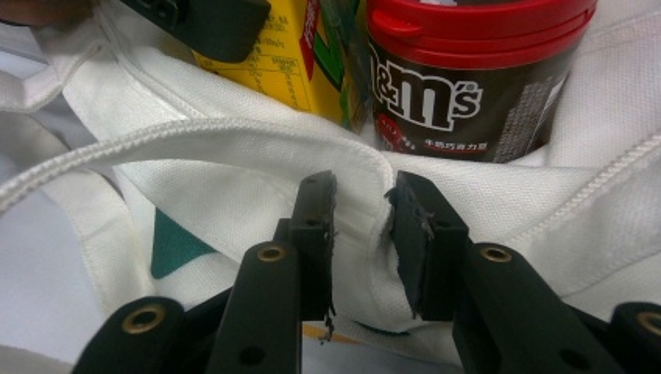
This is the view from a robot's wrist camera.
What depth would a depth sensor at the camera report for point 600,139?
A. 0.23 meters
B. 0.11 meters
B. 0.11 meters
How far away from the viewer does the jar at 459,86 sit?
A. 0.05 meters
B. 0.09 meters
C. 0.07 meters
B. 0.09 meters
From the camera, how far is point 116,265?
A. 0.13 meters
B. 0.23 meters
A. 0.13 meters
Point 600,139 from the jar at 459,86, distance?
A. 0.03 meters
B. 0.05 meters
B. 0.05 meters
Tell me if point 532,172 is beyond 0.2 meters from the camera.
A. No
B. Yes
A. No
